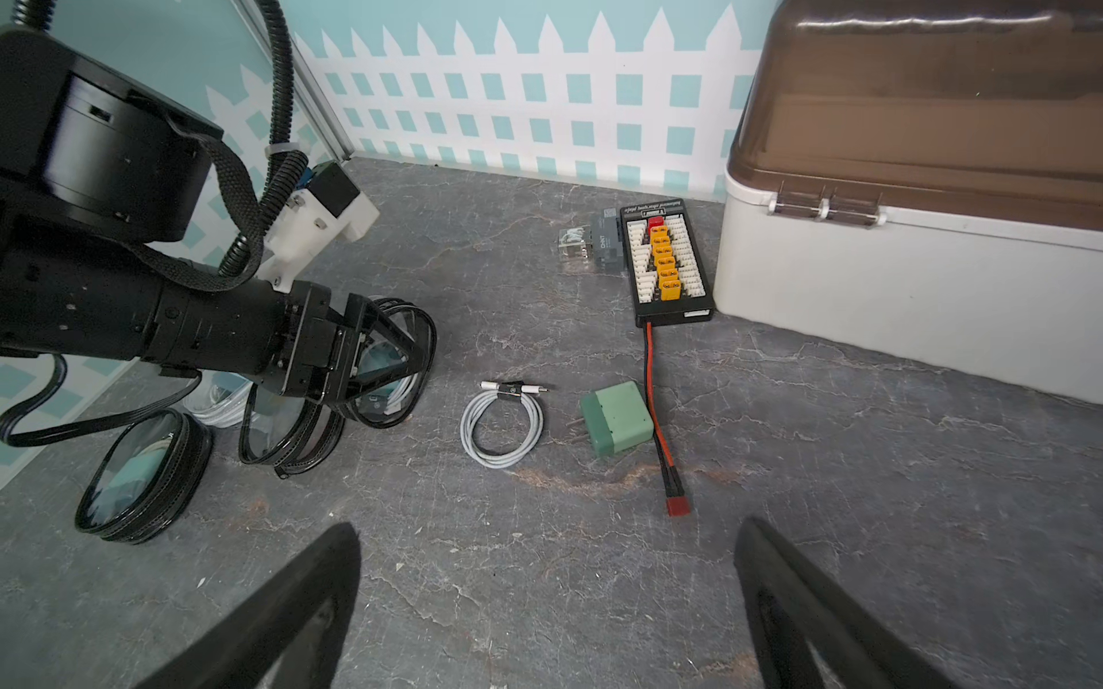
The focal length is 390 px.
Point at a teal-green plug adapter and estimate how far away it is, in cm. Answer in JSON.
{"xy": [614, 418], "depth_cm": 28.6}
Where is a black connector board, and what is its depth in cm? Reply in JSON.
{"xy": [666, 263], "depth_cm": 36.1}
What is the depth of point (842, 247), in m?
0.238
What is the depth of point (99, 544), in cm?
34.0
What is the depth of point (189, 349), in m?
0.210
